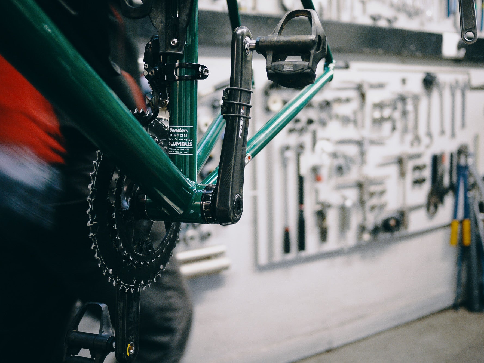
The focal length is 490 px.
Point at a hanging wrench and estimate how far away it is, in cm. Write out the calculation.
Pixel: (429, 93)
Opposite edges: (428, 147), (429, 73)
Span in the image = √((429 - 428)² + (147 - 73)²) = 74 px
Physical span ≈ 27.0 cm
Depth = focal length × physical span / span in the image = 490 × 27.0 / 74 = 178.8 cm
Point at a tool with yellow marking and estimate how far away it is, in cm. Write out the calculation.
Pixel: (466, 217)
Opposite edges: (456, 309), (463, 145)
Span in the image = √((463 - 456)² + (309 - 145)²) = 164 px
Physical span ≈ 64.3 cm
Depth = focal length × physical span / span in the image = 490 × 64.3 / 164 = 192.1 cm
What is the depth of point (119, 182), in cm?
71.6
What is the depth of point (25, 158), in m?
0.941
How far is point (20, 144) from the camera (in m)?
0.939
